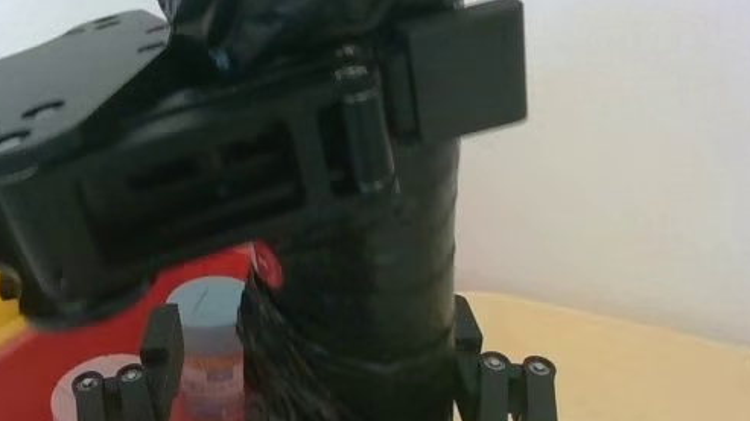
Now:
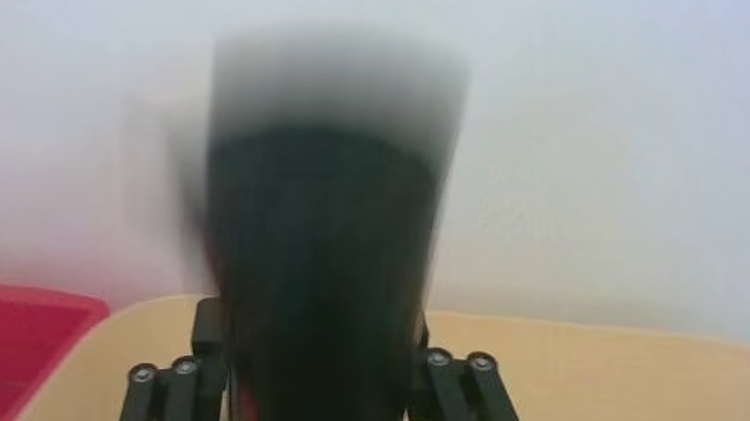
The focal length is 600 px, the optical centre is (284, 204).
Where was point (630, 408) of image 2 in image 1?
out of view
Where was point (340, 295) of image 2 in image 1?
moved
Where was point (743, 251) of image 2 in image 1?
out of view
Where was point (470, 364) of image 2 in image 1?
on the gripper
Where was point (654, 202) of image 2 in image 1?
out of view
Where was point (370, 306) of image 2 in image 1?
on the gripper
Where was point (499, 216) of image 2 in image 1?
out of view
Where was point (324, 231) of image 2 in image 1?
moved
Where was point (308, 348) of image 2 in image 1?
moved
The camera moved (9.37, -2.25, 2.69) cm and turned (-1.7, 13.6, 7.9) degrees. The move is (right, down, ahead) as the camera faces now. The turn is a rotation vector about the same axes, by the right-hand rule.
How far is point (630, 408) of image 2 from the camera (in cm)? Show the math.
Match in image 1: out of view, so can't triangulate
Depth ≈ 30.2 cm
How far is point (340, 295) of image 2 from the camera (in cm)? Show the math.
Match in image 1: it moved, so can't triangulate
Depth ≈ 12.9 cm
